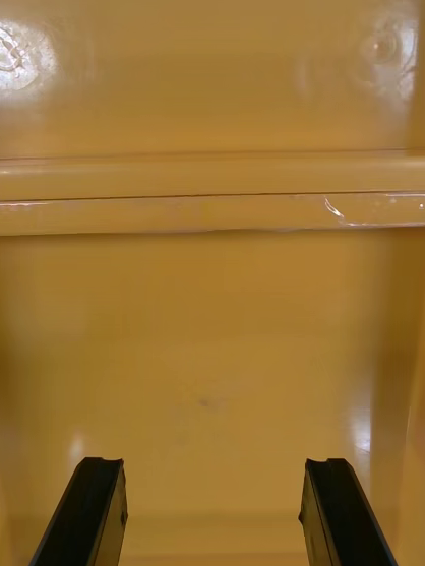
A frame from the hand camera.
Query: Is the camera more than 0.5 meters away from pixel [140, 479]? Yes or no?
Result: No
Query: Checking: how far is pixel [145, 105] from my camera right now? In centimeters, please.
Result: Approx. 22.6 centimeters
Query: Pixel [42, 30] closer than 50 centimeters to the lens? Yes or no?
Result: Yes
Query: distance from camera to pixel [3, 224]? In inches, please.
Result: Approx. 7.4 inches
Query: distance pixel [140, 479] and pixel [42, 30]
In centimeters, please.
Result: Approx. 29.7 centimeters
